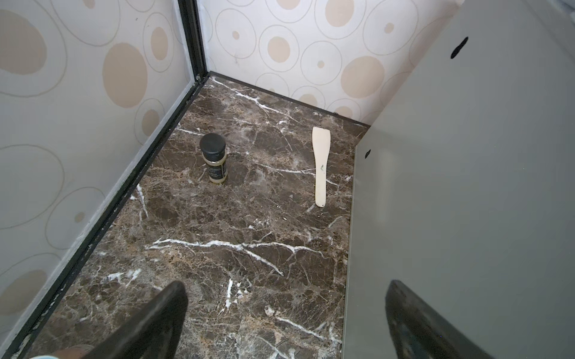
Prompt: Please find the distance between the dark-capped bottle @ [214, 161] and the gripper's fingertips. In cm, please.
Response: 29.1 centimeters.

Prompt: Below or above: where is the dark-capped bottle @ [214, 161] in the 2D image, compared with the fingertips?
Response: Above.

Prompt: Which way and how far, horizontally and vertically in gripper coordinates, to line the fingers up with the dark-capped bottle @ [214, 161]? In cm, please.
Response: 11.7 centimeters to the left, 4.2 centimeters down.

